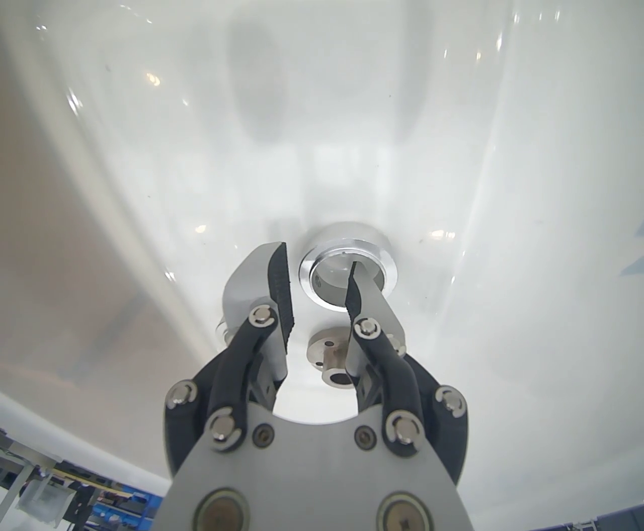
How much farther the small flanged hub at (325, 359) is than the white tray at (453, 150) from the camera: 7.7 cm.
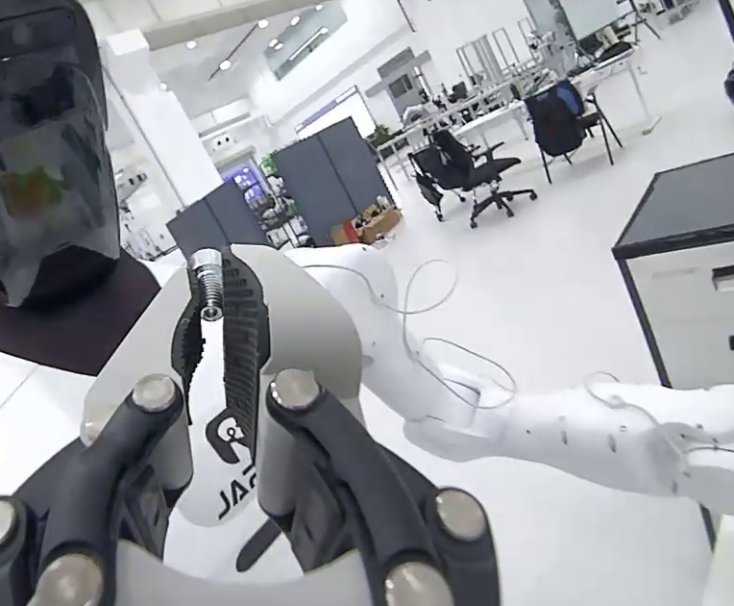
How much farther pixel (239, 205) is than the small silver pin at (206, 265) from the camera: 302.0 cm.
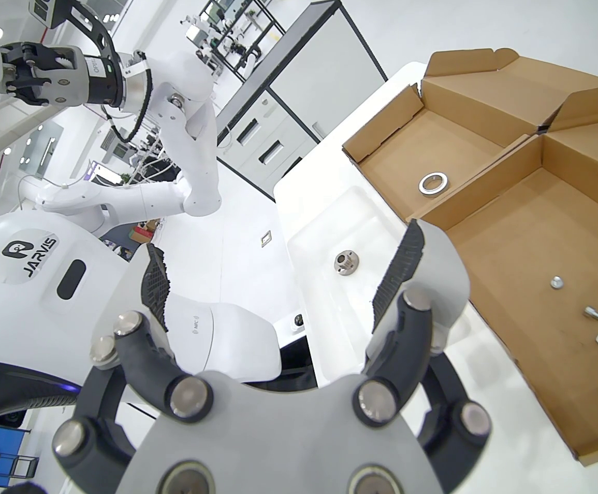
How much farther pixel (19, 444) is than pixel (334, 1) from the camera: 215.7 cm.
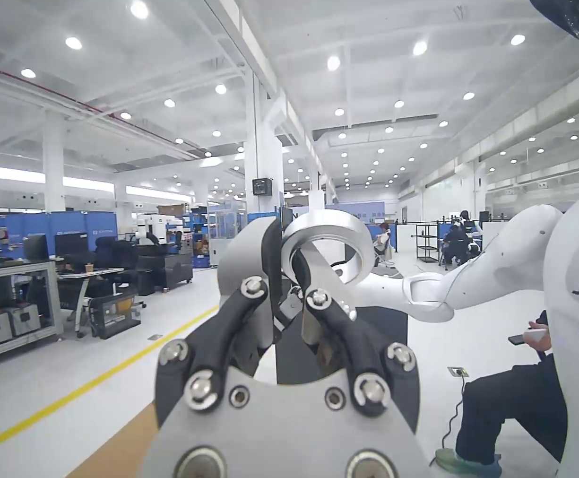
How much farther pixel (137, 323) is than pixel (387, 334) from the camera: 167.2 cm.
